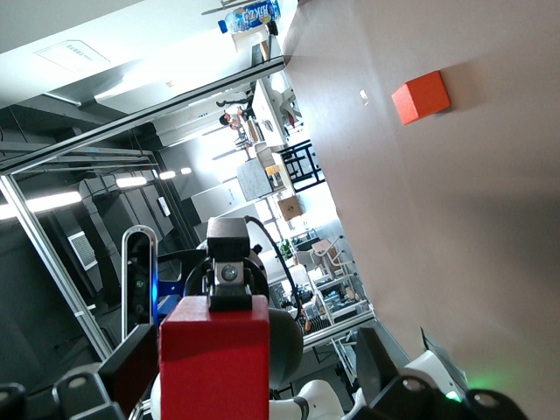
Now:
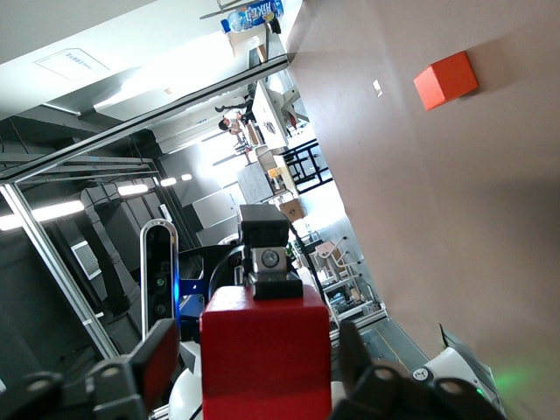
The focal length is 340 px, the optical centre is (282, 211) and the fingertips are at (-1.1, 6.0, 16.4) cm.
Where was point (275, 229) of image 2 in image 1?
[237, 245]
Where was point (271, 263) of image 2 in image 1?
[230, 277]
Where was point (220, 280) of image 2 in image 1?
[194, 284]
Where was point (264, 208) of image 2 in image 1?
[232, 224]
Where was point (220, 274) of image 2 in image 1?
[193, 279]
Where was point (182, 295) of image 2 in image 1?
[160, 296]
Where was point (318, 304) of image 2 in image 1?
[263, 317]
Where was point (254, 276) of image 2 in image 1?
[213, 289]
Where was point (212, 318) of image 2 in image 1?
[169, 329]
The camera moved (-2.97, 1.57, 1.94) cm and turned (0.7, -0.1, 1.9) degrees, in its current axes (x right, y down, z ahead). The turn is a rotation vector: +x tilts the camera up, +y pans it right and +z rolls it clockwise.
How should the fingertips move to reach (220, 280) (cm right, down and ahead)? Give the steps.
Match in image 1: (194, 284)
Lens distortion: small
Without the rotation = (194, 284) rotated by (-0.7, 0.1, -1.9) degrees = (197, 291)
Shift in x = 197 - 220 = -23 px
Pixels from centre = 197 - 282 = -85 px
Depth = (focal length * move right - pixels from centre * move ahead) / shift = (340 * (-2.97) - (-85) * 1.94) / (-23) = (-1009.8 - (-164.9)) / (-23) = -844.9 / (-23) = 36.7 cm
Right of the camera = (x - centre x) * depth / focal length = (220 - 282) * 36.7 / 340 = -6.7 cm
Down from the camera = (y - centre y) * depth / focal length = (280 - 211) * 36.7 / 340 = 7.4 cm
From the fingertips = (right, down, depth) - fingertips = (-6.7, 7.4, 36.7) - (-1.1, 6.0, 16.4) = (-5.6, 1.4, 20.3) cm
Between the fingers? no
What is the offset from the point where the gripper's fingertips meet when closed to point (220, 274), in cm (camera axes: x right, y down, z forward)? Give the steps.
Match in image 1: (193, 279)
Lens distortion: small
Without the rotation = (193, 279) rotated by (-0.7, 0.1, -1.9) degrees = (196, 286)
Shift in x = 196 - 220 = -24 px
Pixels from centre = 196 - 282 = -86 px
Depth = (focal length * move right - pixels from centre * move ahead) / shift = (340 * (-2.97) - (-86) * 1.94) / (-24) = (-1009.8 - (-166.84)) / (-24) = -842.96 / (-24) = 35.1 cm
Right of the camera = (x - centre x) * depth / focal length = (220 - 282) * 35.1 / 340 = -6.4 cm
Down from the camera = (y - centre y) * depth / focal length = (274 - 211) * 35.1 / 340 = 6.5 cm
From the fingertips = (right, down, depth) - fingertips = (-6.4, 6.5, 35.1) - (-1.1, 6.0, 16.4) = (-5.3, 0.5, 18.7) cm
Between the fingers? no
